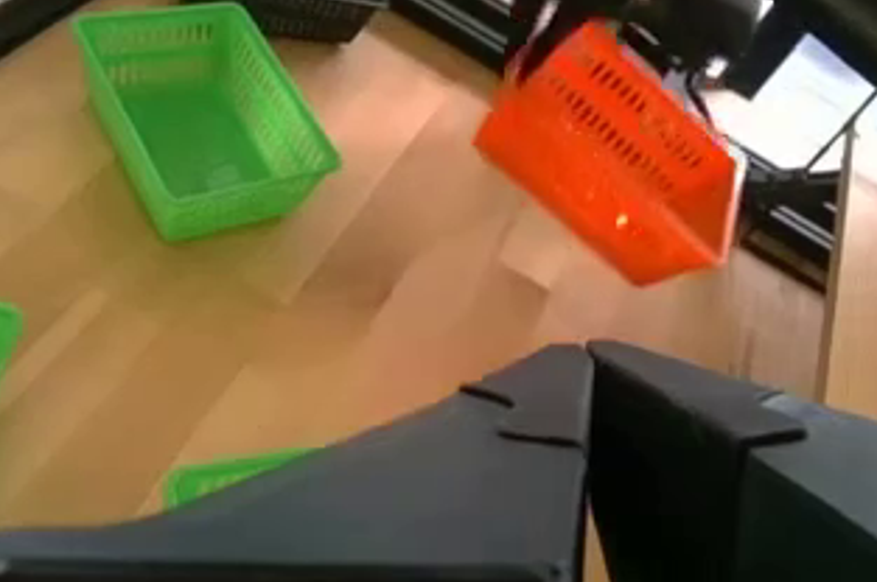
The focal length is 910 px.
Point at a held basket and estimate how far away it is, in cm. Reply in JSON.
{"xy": [615, 166], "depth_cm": 53.6}
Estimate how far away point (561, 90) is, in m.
0.52
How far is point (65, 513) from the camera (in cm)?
42.7
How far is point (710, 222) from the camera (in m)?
0.55
